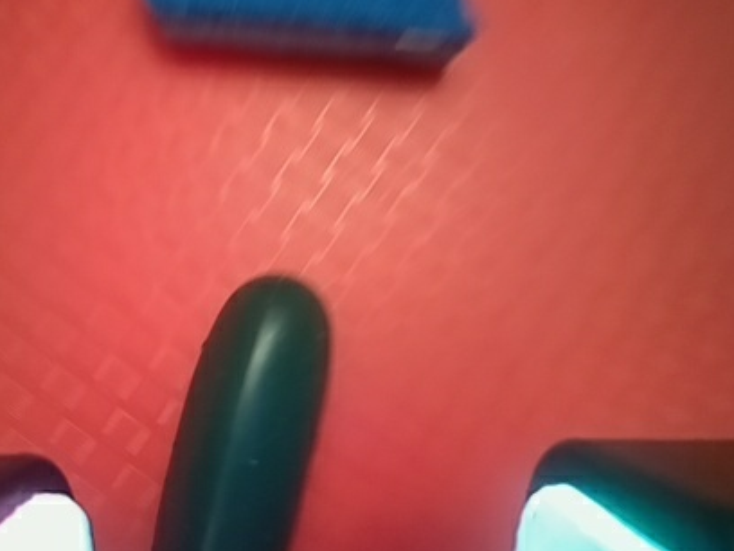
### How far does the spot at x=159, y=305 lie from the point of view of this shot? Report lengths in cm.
Approximately 15.0 centimeters.

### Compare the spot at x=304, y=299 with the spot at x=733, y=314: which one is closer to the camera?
The spot at x=304, y=299.

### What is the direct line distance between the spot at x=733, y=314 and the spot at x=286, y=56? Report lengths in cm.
Approximately 14.6 centimeters.

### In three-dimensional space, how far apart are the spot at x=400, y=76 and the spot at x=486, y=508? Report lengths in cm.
Approximately 11.9 centimeters.

